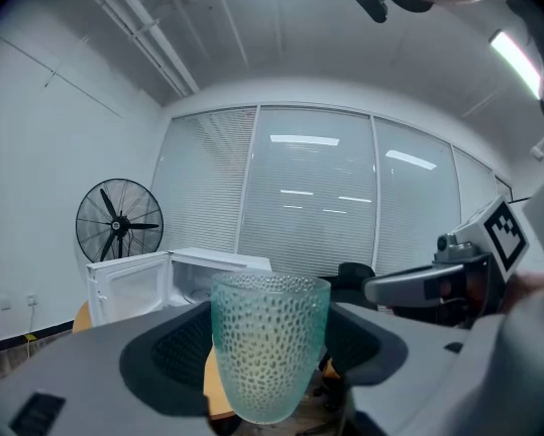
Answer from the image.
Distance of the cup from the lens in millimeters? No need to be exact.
54mm
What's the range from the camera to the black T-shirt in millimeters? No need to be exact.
I don't see any black T-shirt in this image.
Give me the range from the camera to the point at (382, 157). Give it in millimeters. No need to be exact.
1144mm
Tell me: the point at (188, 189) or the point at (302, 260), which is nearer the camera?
the point at (302, 260)
